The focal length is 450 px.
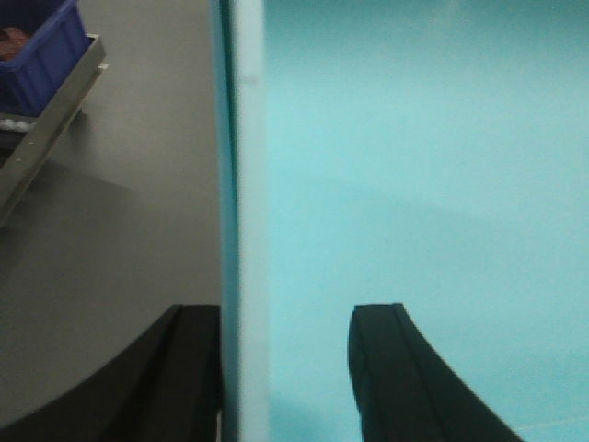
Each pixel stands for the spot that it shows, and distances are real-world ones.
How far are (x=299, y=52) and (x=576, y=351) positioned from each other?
7.37 inches

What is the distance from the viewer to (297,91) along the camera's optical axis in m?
0.214

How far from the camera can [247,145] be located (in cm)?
8.8

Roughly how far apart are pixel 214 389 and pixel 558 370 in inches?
7.30

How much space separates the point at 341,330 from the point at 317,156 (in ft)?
0.273

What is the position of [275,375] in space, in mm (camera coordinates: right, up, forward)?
(-4, -84, 219)

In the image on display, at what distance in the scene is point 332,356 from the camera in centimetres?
22.0

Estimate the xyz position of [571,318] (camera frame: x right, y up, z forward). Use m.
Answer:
(0.134, -0.055, 0.213)

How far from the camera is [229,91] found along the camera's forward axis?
90 mm

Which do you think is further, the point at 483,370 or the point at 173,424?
the point at 483,370

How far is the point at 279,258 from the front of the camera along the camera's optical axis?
8.77 inches

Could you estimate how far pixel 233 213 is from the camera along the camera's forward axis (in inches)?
3.57

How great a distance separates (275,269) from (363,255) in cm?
4.3

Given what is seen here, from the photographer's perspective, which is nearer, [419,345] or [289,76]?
[419,345]

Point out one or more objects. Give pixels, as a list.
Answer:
- dark blue bin [37, 55]
- pale blue bins [433, 166]
- metal shelf [55, 110]

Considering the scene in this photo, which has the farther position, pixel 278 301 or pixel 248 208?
pixel 278 301

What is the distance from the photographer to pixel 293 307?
23.0 centimetres

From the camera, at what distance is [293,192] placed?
8.79 inches
